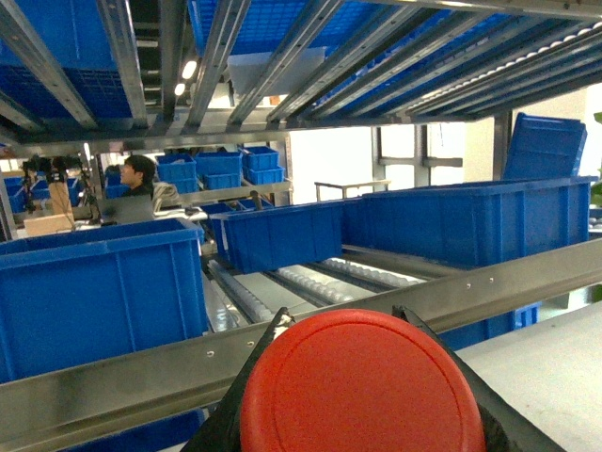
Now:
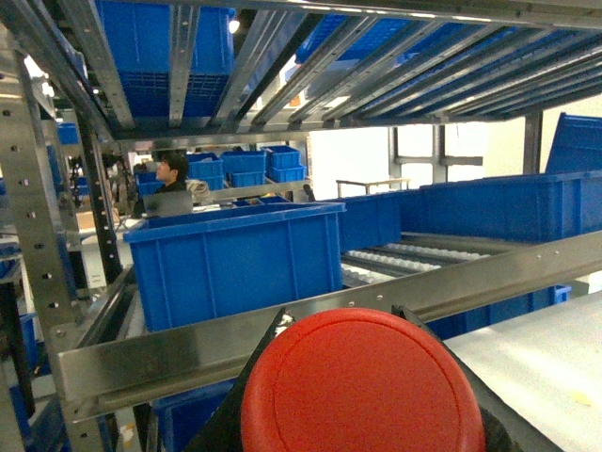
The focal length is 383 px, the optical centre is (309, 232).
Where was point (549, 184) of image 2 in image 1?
[485, 197]
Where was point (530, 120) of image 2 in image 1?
[499, 120]
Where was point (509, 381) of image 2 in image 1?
hidden
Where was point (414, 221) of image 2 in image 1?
[359, 233]
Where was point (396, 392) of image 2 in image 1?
on the gripper
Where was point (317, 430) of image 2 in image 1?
on the gripper
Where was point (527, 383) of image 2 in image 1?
hidden
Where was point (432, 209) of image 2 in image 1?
[375, 220]
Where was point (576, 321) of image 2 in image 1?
[519, 350]
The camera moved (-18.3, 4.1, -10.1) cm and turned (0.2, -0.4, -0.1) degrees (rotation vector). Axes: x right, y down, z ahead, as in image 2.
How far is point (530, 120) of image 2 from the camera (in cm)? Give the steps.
In image 1: (499, 120)
Lens distortion: small
With the camera's turn undone = (499, 120) rotated by (-0.2, 0.4, 0.1) degrees = (502, 121)
Shift in x = 502 − 530 = -28 px
Pixels from centre = 502 − 309 = 193 px
Depth = (focal length × move right − pixels from centre × move ahead) ÷ shift = (383 × (-18.3) − 193 × (-10.1)) ÷ (-28) = (-7008.9 − (-1949.3)) ÷ (-28) = -5059.6 ÷ (-28) = 180.7 cm
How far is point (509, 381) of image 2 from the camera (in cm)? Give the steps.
In image 1: hidden, so can't triangulate
Depth ≈ 68.3 cm
